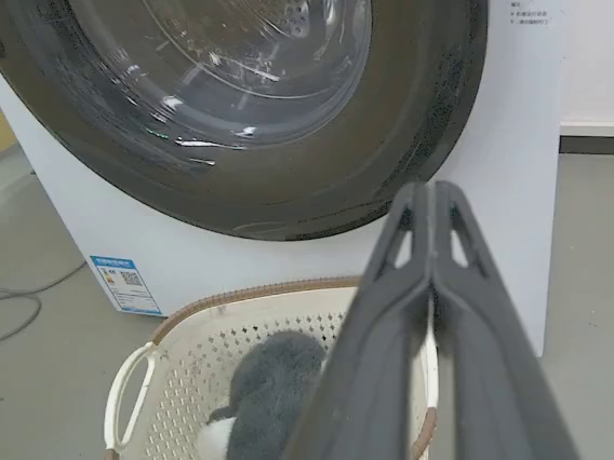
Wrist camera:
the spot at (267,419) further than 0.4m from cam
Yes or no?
Yes.
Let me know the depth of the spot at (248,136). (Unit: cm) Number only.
57.2
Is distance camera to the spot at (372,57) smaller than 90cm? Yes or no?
Yes.
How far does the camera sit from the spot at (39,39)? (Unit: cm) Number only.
54.3
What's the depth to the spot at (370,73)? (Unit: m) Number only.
0.434
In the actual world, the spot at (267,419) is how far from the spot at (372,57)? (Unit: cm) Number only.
34.9
